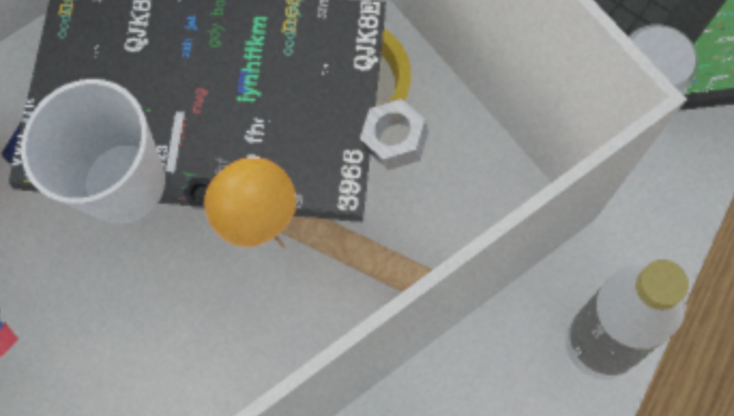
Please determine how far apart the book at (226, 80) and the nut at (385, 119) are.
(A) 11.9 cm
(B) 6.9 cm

(A)

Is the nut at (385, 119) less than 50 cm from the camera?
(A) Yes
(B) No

(B)

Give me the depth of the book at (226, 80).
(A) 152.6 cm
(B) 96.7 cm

(B)

